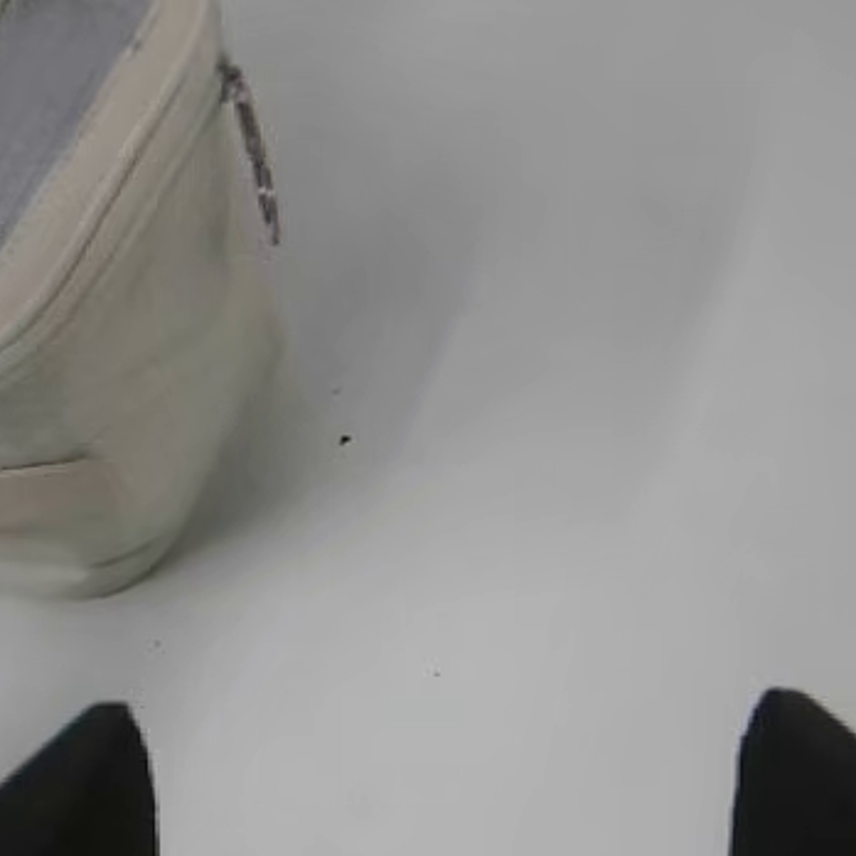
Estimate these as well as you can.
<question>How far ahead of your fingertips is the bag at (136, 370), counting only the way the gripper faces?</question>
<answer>Approx. 0.188m</answer>
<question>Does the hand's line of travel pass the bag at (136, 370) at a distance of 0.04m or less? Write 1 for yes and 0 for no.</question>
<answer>0</answer>
